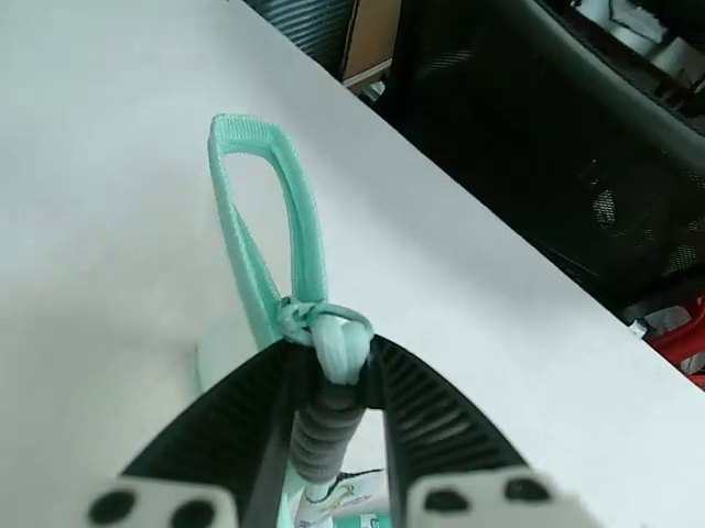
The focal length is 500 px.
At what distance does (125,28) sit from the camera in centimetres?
48.2

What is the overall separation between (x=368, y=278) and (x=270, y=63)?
26.3 centimetres

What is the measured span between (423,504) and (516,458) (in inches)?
0.84

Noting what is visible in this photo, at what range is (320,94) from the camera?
1.702 feet

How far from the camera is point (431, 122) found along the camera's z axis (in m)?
0.633

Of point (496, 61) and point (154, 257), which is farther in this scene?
point (496, 61)

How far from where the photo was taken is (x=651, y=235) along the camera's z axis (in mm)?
499

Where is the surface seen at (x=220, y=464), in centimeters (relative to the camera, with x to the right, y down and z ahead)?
(-2.4, 3.4, 8.6)

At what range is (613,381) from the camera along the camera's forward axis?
45.2 cm

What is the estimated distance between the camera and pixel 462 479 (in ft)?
0.263

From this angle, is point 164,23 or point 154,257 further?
point 164,23

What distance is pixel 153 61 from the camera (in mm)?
471

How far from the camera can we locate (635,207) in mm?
485

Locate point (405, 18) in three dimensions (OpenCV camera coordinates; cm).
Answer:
(4.9, -28.4, 57.4)

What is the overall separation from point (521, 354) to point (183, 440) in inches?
15.22

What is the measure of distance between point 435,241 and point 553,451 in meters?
0.203

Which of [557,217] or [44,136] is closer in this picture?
[44,136]

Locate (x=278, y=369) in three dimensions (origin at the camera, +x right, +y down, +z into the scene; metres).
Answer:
(-0.020, 0.025, 0.118)

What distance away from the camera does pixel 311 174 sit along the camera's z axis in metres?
0.462

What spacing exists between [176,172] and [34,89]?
5.37 inches

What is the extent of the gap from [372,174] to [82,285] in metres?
0.268
